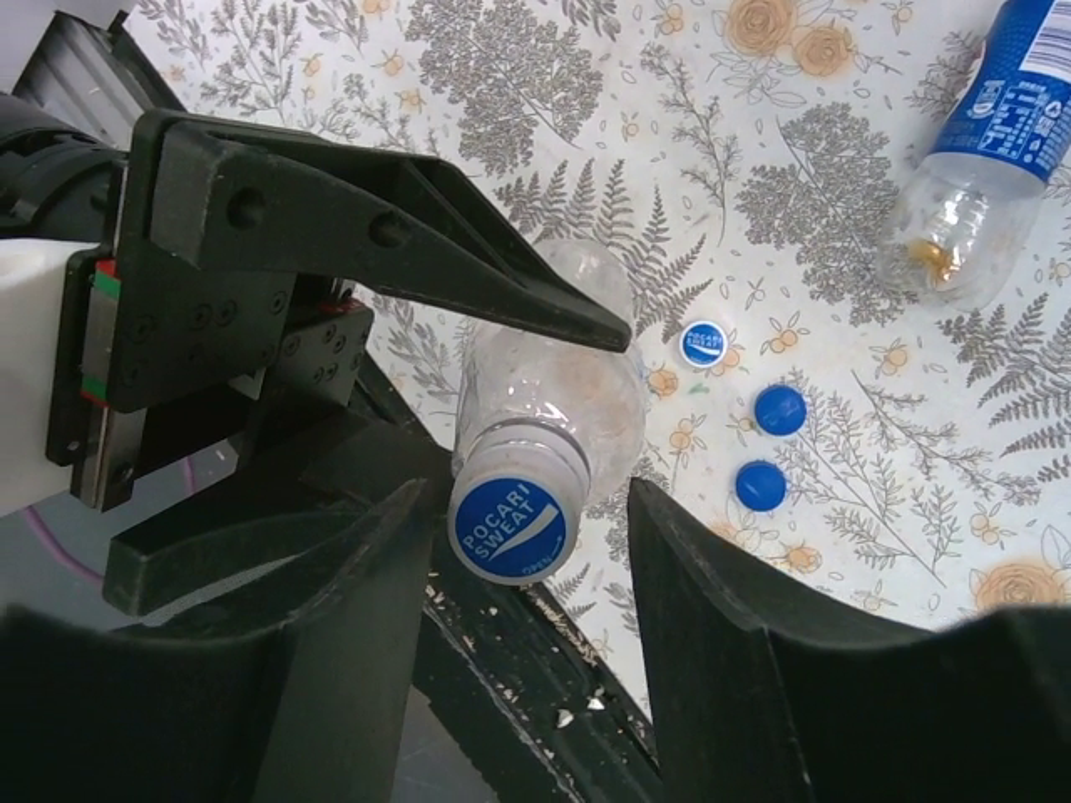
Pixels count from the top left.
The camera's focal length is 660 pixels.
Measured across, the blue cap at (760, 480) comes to 0.029 m.
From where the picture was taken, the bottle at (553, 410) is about 0.168 m away.
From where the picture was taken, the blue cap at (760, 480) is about 0.401 m away.
